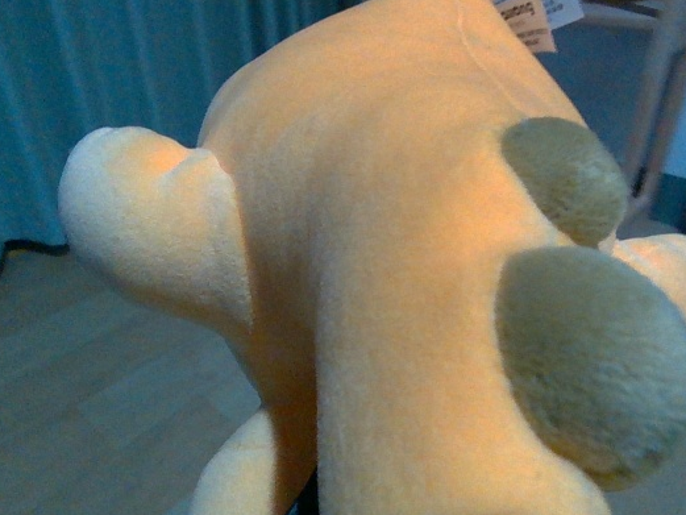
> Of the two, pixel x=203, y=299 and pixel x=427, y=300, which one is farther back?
pixel x=203, y=299
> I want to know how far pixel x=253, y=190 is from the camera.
105 millimetres
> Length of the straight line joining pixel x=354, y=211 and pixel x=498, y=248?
21 millimetres
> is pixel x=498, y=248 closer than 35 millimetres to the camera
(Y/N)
N
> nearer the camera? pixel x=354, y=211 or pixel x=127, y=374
pixel x=354, y=211
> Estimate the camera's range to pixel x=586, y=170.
66 millimetres
